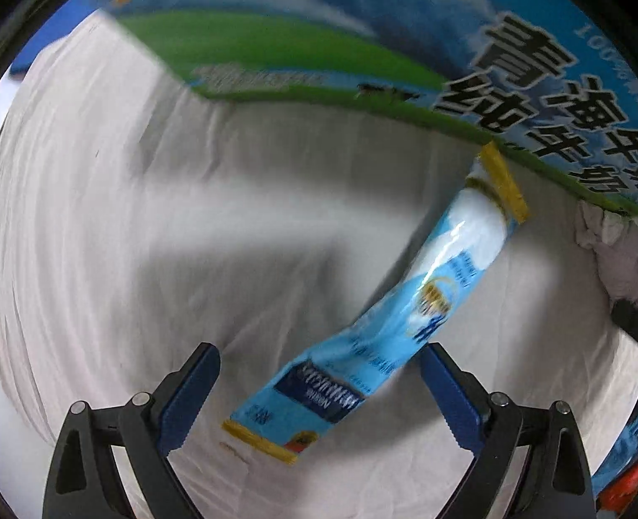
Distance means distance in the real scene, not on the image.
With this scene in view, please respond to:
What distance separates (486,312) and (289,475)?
148 millimetres

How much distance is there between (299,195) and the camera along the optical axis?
11.6 cm

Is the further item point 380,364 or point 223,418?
point 223,418

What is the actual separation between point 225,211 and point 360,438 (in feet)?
0.454

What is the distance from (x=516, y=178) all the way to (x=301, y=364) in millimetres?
145

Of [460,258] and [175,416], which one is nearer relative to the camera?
[175,416]

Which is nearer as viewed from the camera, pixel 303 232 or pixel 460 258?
pixel 460 258

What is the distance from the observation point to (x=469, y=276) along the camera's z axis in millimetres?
92

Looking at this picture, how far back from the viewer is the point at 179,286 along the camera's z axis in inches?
4.74

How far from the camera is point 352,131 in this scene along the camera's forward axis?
11.5cm

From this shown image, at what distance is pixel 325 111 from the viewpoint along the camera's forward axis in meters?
0.116

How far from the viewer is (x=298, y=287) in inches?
4.57

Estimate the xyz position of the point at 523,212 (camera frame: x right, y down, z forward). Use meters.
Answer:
(0.100, -0.024, 0.095)

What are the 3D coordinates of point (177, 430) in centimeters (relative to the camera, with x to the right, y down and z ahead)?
(-4.7, 5.6, 6.2)

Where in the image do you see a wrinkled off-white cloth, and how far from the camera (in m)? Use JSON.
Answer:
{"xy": [157, 246], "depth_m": 0.122}

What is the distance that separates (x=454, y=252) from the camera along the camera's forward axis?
91 millimetres

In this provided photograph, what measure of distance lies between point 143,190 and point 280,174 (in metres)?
0.086

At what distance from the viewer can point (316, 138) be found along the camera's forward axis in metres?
0.116

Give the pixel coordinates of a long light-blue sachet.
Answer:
(384,321)
